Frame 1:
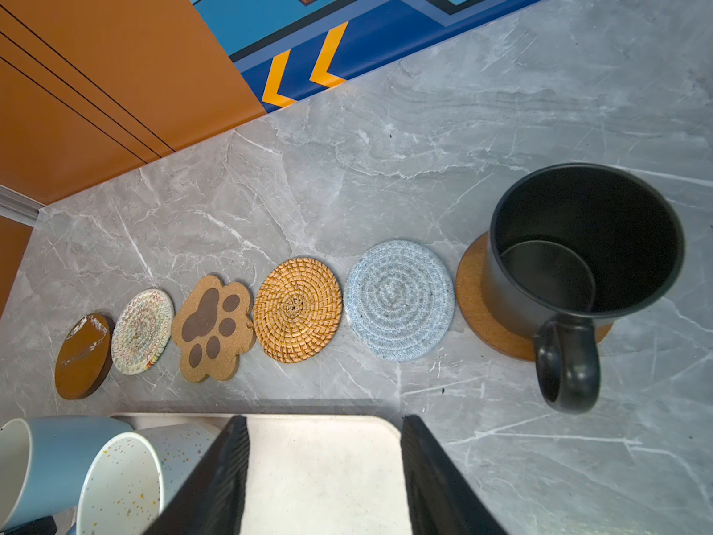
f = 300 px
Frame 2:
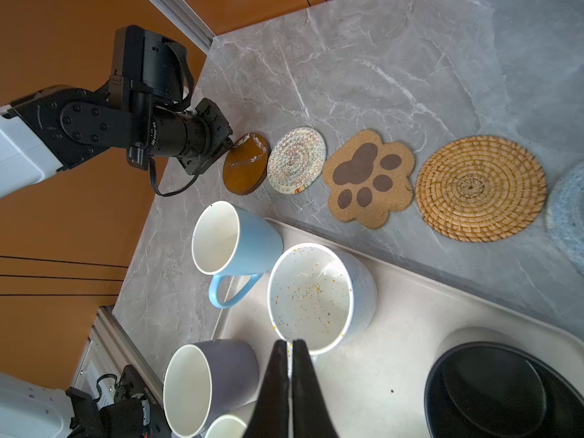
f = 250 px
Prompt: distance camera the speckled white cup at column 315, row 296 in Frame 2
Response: Roughly 0.308m

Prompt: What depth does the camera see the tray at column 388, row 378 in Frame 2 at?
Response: Roughly 0.256m

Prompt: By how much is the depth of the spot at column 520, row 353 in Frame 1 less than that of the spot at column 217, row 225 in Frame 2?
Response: 0.081m

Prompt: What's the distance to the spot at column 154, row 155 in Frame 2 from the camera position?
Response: Roughly 0.298m

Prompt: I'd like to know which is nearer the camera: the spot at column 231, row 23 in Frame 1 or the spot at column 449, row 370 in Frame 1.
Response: The spot at column 449, row 370 in Frame 1

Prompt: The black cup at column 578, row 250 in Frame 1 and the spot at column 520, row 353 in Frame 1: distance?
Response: Roughly 0.084m

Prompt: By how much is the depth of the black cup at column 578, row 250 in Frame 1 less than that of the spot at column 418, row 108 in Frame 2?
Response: 0.062m

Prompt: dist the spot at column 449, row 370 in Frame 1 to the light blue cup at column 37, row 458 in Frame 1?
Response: Roughly 0.356m

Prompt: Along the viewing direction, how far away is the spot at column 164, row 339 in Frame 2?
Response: Roughly 0.472m

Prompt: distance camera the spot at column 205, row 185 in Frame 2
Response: Roughly 0.512m

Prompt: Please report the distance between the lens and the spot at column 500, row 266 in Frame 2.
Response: Roughly 0.229m

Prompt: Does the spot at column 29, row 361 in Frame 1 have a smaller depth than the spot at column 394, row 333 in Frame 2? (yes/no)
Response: No

